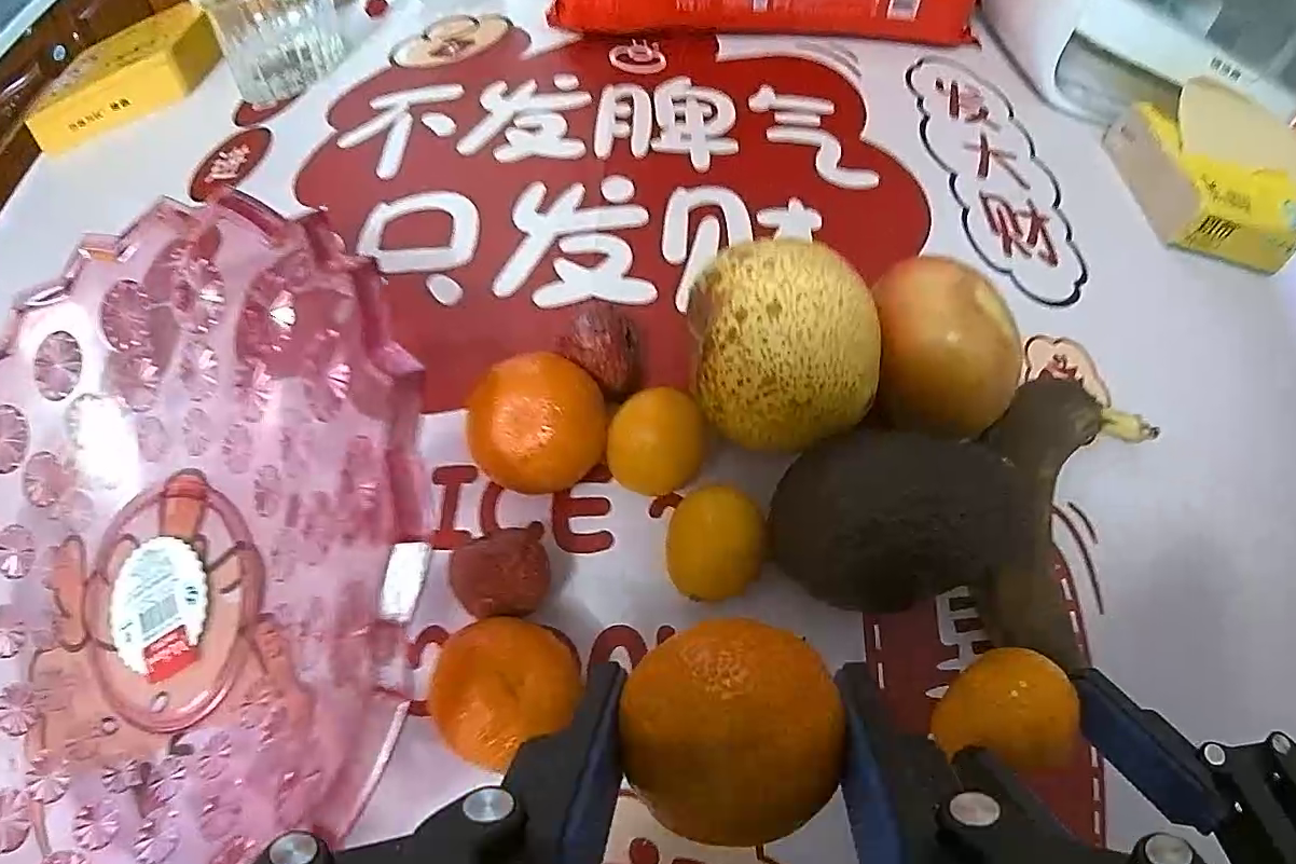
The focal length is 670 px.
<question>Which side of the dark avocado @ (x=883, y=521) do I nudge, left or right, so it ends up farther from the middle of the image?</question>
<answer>Left</answer>
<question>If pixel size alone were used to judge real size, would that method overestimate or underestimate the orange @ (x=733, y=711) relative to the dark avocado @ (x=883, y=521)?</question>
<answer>Overestimate</answer>
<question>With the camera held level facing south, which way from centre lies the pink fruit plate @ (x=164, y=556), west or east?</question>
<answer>East</answer>
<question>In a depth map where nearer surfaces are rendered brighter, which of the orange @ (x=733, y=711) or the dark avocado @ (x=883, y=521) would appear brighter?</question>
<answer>The orange</answer>
